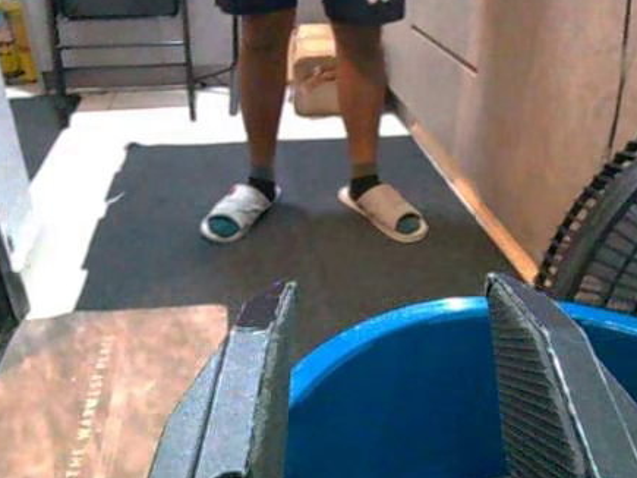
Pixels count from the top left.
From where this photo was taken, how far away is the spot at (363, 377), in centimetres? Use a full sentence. From the lens, the spot at (363, 377) is about 30.1cm away.
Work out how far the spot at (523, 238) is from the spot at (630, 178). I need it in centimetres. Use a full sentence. The estimated distance from the spot at (630, 178) to the spot at (523, 238) is 92.0cm.
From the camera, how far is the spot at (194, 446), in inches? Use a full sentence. Relative to the camera, the spot at (194, 446) sits at a depth of 2.8in.
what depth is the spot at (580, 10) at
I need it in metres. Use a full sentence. The depth of the spot at (580, 10) is 0.969m.
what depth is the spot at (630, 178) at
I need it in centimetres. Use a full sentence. Along the camera's viewing axis, the spot at (630, 178) is 34.0cm out.
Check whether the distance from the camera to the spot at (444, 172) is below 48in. no
